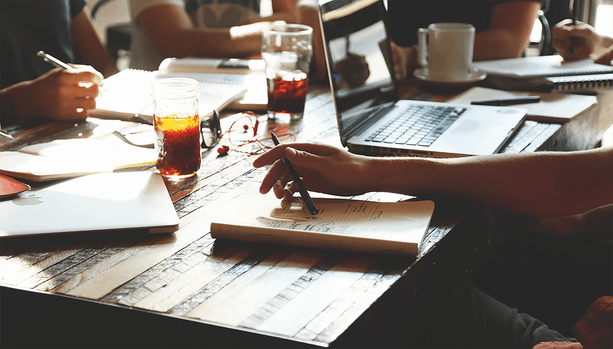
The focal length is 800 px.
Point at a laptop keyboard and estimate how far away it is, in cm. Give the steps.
Pixel: (417, 125)
Edges: (366, 140), (465, 109)
Size in pixels = sqrt((465 - 366)^2 + (140 - 109)^2) = 104 px
Actual size: about 14.9 cm
Depth = focal length * actual size / size in pixels = 800 * 14.9 / 104 = 114.6 cm
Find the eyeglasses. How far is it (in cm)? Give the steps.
Pixel: (205, 133)
Edges: (113, 133), (221, 129)
Size in pixels = sqrt((221 - 113)^2 + (133 - 129)^2) = 108 px
Actual size: about 14.9 cm
Depth = focal length * actual size / size in pixels = 800 * 14.9 / 108 = 110.4 cm
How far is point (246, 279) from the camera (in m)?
0.78
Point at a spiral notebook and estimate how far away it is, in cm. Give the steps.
Pixel: (141, 102)
Edges: (95, 98), (246, 90)
Size in pixels = sqrt((246 - 95)^2 + (98 - 90)^2) = 151 px
Actual size: about 24.3 cm
Depth = focal length * actual size / size in pixels = 800 * 24.3 / 151 = 128.7 cm
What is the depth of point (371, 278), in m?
0.78
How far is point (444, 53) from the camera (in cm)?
140.6
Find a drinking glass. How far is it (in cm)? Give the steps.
Pixel: (176, 127)
Edges: (173, 77), (179, 177)
Size in pixels = sqrt((179 - 173)^2 + (177 - 77)^2) = 100 px
Actual size: about 12.2 cm
Depth = focal length * actual size / size in pixels = 800 * 12.2 / 100 = 97.6 cm
